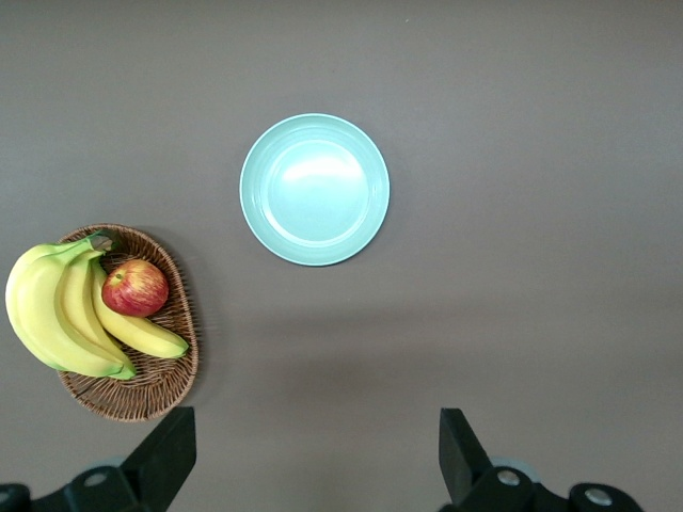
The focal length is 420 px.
(1) Pick the farther one: pixel <72, 121> or pixel <176, 480>.
1) pixel <72, 121>
2) pixel <176, 480>
Solution: 1)
(2) How far off is the brown wicker basket at pixel <160, 389> from whoever took this picture?
1) 24.7 cm
2) 58.7 cm
3) 38.1 cm
4) 90.3 cm
Solution: 2)
(3) At what distance from the camera does pixel <584, 235> appear?
1) 56.0 cm
2) 113.7 cm
3) 79.8 cm
Solution: 1)
(4) what is distance of pixel <336, 230> to the camera
1) 105.6 cm
2) 56.7 cm
3) 196.5 cm
4) 30.5 cm
Solution: 2)
(5) From the camera, how far is pixel <657, 30>?
1) 111.2 cm
2) 53.0 cm
3) 233.4 cm
Solution: 2)
